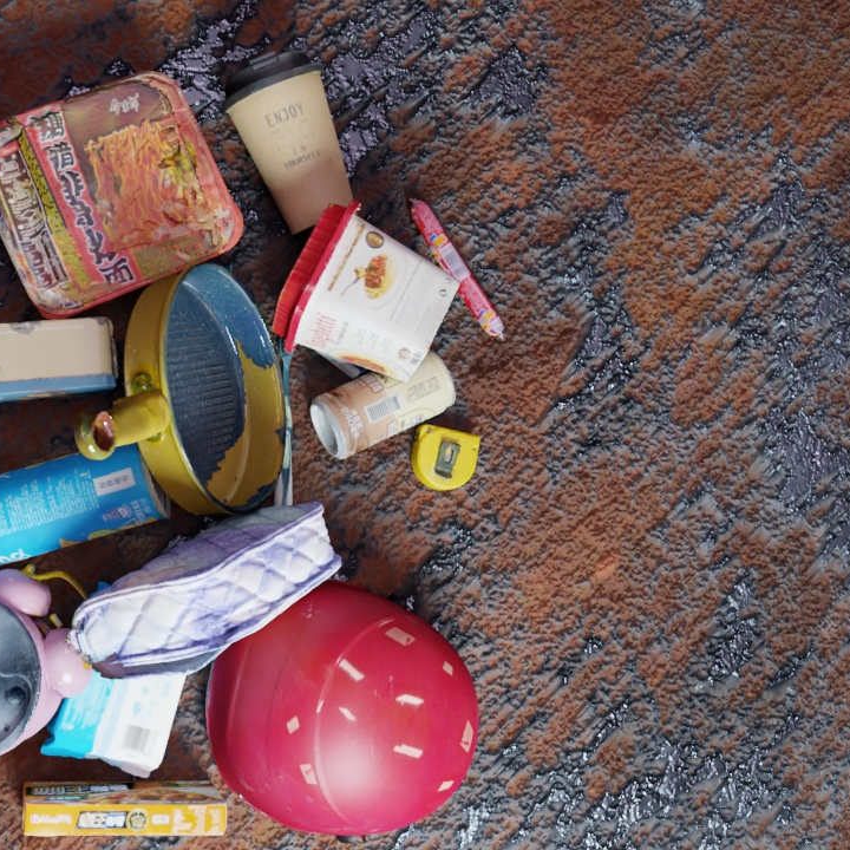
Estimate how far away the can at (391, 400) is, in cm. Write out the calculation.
Edges: (316, 435), (450, 373)
True size parallel to the image plane ≈ 12.8 cm
Size in pixels = √((450 − 316)² + (435 − 373)²) = 148 px
Focal length ≈ 1080 px
Distance from the camera = focal length × true size / size in pixels = 1080 × 12.8 / 148 = 93.4 cm
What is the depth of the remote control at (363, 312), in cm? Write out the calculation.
Edges: (373, 226), (329, 357)
True size parallel to the image plane ≈ 12.3 cm
Size in pixels = √((373 − 329)² + (357 − 226)²) = 138 px
Distance from the camera = focal length × true size / size in pixels = 1080 × 12.3 / 138 = 96.3 cm
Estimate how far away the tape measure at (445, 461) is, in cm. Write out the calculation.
Edges: (410, 456), (478, 456)
True size parallel to the image plane ≈ 6.0 cm
Size in pixels = 478 − 410 = 68 px
Distance from the camera = focal length × true size / size in pixels = 1080 × 6.0 / 68 = 95.3 cm
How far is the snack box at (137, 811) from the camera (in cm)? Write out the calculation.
Edges: (23, 807), (227, 807)
True size parallel to the image plane ≈ 16.0 cm
Size in pixels = 227 − 23 = 204 px
Distance from the camera = focal length × true size / size in pixels = 1080 × 16.0 / 204 = 84.7 cm
